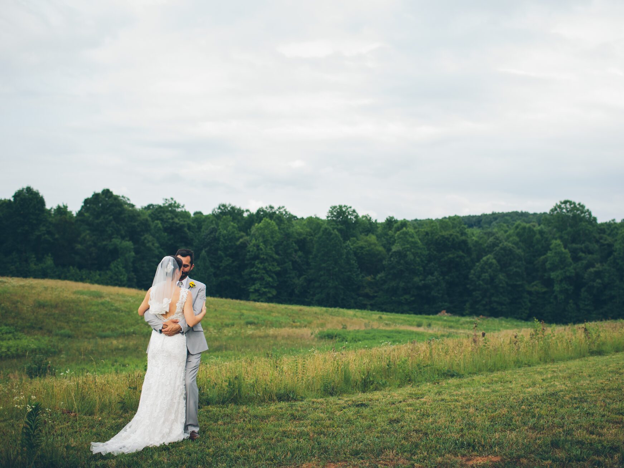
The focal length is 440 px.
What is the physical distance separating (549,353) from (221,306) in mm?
27539

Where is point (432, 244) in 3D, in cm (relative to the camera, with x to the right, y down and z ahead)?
(2075, 176, 7497)

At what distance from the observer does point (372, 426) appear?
6.47 metres

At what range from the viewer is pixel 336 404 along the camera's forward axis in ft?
26.3

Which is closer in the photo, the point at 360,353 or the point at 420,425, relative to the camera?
the point at 420,425

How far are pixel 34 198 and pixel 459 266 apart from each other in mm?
66970

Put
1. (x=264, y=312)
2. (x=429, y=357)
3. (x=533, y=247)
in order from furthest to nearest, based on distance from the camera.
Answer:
(x=533, y=247)
(x=264, y=312)
(x=429, y=357)

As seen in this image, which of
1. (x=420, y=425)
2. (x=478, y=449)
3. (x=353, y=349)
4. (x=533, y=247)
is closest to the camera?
(x=478, y=449)

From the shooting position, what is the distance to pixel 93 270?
67.6 m

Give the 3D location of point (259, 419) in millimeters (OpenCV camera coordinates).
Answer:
(-847, 3010, 7130)

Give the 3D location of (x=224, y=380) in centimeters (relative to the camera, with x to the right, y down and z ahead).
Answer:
(-184, 310, 930)

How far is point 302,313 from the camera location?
125 ft

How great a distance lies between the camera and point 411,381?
10.4m

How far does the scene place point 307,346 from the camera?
20461mm

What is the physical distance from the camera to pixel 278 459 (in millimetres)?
5248

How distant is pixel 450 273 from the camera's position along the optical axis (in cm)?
7210

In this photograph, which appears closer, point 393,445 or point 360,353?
point 393,445

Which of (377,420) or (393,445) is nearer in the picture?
(393,445)

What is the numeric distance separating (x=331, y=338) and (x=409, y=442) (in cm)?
1910

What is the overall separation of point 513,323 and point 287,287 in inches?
1615

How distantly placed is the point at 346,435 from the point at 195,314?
277 cm

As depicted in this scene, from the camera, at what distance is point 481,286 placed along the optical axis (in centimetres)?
6764

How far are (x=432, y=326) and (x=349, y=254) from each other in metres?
40.9
